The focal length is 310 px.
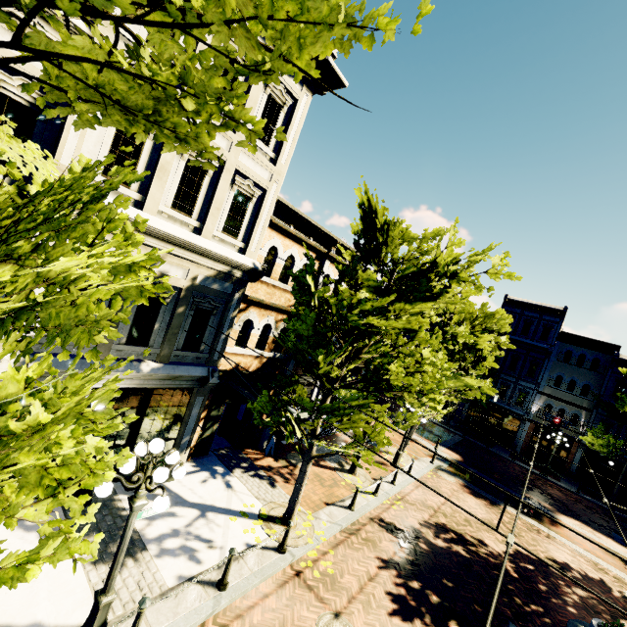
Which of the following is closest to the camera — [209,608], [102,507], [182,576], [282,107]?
[209,608]

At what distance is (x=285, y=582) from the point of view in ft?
26.2

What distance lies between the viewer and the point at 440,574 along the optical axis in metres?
10.2

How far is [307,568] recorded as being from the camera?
8.61 metres

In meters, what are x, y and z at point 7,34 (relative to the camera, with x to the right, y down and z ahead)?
(-5.41, -4.92, 5.54)

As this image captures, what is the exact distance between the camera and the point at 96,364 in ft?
14.9

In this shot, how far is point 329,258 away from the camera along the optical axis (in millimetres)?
13594

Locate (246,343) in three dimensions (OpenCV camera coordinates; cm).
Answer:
(-253, 112, 1180)

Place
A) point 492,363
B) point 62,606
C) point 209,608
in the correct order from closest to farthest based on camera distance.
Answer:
1. point 62,606
2. point 209,608
3. point 492,363

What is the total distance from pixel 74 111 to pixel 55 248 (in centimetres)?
133

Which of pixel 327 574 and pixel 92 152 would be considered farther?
pixel 327 574

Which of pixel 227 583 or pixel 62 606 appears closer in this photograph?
pixel 62 606

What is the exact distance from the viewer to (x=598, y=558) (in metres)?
14.9

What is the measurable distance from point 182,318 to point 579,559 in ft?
65.5

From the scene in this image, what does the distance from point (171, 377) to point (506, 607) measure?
12.5m

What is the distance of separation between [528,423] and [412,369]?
1101 inches

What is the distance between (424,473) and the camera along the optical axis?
17.5 m

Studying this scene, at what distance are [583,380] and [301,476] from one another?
30.7m

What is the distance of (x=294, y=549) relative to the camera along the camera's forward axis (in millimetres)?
8922

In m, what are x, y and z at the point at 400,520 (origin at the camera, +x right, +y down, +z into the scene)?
(3.42, 8.18, 12.38)

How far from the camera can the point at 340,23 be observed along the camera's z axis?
2350 millimetres

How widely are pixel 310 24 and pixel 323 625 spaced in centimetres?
1053
